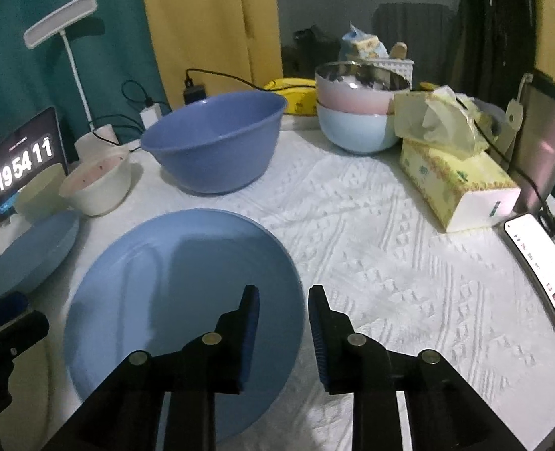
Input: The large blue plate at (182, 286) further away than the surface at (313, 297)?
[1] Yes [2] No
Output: 1
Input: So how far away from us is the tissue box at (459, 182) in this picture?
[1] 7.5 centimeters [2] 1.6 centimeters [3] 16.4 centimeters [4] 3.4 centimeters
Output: 3
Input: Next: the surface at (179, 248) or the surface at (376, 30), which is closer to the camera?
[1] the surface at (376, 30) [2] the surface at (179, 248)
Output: 2
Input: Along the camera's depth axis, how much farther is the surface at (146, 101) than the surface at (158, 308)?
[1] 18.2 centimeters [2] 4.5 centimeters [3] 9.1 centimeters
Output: 1
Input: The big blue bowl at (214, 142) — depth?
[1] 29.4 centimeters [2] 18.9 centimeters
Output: 2
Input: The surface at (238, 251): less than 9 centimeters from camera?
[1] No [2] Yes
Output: 1
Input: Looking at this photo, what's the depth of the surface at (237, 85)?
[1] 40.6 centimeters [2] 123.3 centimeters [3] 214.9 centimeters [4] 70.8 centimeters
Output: 1
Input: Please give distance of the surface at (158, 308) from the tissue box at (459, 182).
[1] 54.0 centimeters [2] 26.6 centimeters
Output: 2
